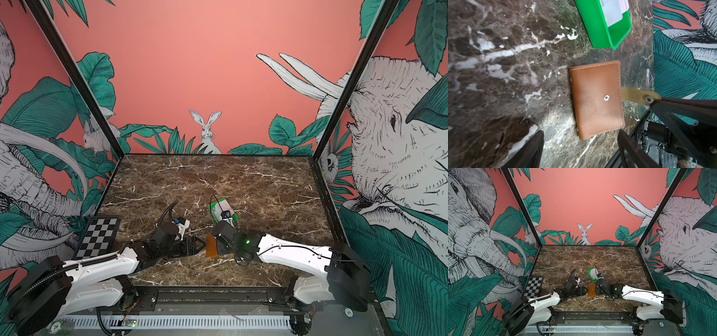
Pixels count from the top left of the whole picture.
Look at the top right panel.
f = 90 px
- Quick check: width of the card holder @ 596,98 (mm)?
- In reality, the card holder @ 596,98 is 75 millimeters wide.
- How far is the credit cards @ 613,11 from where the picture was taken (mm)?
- The distance from the camera to the credit cards @ 613,11 is 143 millimeters.
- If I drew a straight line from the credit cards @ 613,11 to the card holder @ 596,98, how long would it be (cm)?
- From the credit cards @ 613,11 to the card holder @ 596,98 it is 12.6 centimeters.
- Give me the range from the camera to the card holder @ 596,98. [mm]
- From the viewpoint of this photo, the card holder @ 596,98 is 140 millimeters away.
